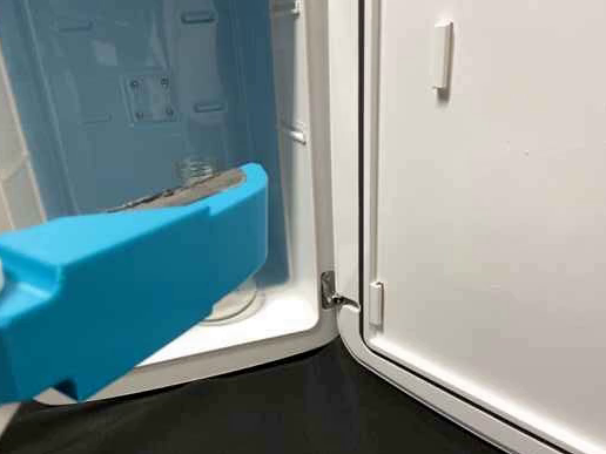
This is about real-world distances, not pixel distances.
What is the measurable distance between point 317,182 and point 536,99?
0.535 feet

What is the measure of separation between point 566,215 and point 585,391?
9.9cm

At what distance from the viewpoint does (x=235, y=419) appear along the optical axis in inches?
14.79

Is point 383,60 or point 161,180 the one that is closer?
point 383,60

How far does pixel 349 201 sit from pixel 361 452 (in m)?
0.17

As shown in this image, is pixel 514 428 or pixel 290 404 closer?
pixel 514 428

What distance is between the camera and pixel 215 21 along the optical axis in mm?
508

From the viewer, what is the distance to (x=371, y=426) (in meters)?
0.36

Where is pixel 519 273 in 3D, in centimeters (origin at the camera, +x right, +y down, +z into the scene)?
(12.1, 2.7, 29.5)

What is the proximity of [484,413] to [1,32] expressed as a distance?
458 millimetres

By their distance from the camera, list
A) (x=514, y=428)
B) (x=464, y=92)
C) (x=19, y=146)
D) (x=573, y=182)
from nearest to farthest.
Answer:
(x=573, y=182) < (x=464, y=92) < (x=514, y=428) < (x=19, y=146)

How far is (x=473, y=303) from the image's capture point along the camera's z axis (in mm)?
322

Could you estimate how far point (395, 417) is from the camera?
36.8 cm

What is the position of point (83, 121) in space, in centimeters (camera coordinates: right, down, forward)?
(-21.6, -10.4, 50.2)

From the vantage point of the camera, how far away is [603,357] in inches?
10.72

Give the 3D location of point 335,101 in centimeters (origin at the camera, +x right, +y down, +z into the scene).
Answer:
(2.2, -8.7, 35.8)

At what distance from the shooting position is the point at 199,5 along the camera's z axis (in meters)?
0.50

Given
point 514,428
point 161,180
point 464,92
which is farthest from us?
point 161,180

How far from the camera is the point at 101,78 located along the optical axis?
0.49m

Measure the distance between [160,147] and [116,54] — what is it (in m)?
0.10

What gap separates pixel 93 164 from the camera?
0.52 metres

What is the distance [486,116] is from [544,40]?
45 mm

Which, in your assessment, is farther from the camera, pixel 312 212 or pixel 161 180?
pixel 161 180
